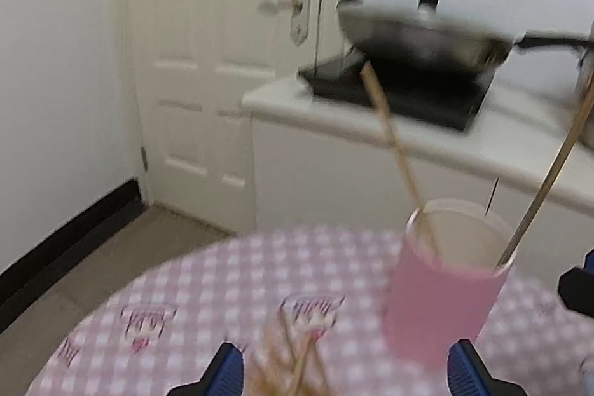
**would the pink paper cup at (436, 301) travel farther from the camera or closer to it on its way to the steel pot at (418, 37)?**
Farther.

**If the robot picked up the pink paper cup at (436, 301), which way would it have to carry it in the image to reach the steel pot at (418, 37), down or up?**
Up.

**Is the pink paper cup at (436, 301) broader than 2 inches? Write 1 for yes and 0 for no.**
1

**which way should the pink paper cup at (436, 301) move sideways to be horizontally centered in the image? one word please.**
Left.

